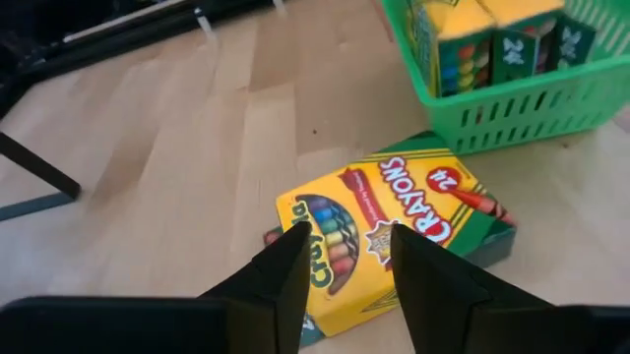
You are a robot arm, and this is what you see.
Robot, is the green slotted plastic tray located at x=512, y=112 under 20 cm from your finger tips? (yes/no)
yes

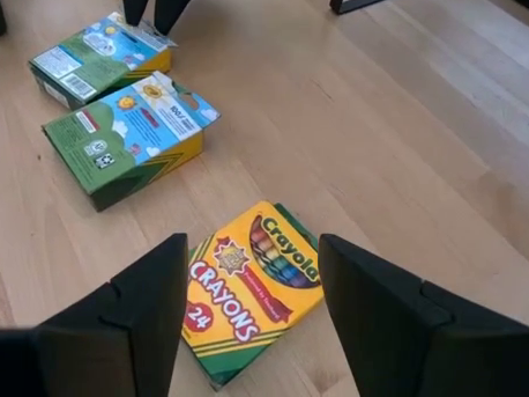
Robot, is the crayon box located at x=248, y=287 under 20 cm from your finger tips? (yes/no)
yes

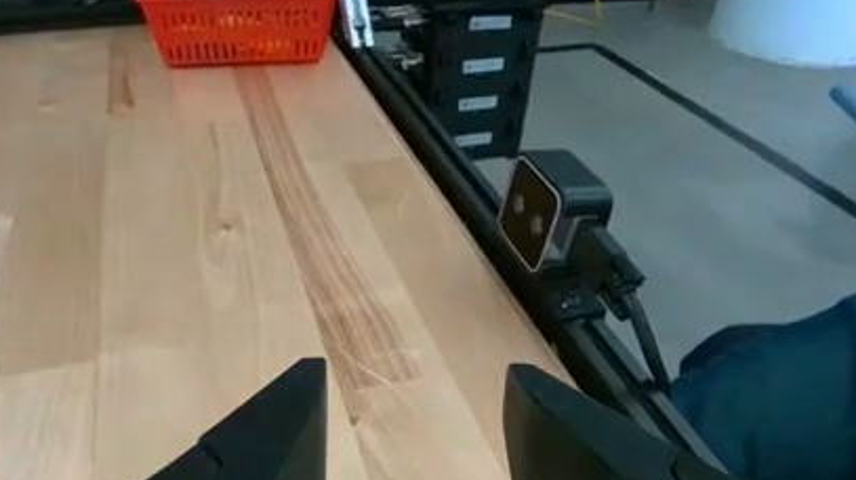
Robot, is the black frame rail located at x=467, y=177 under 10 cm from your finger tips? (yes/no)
no

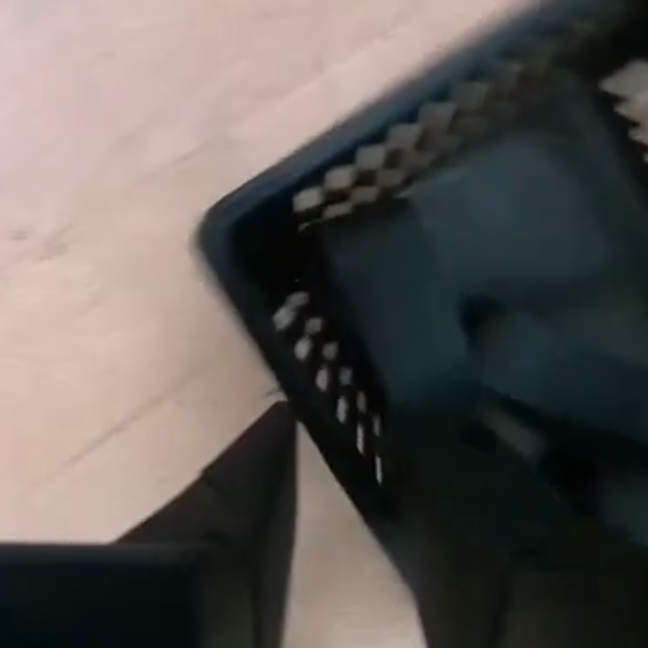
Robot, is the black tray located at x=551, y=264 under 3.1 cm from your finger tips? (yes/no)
no

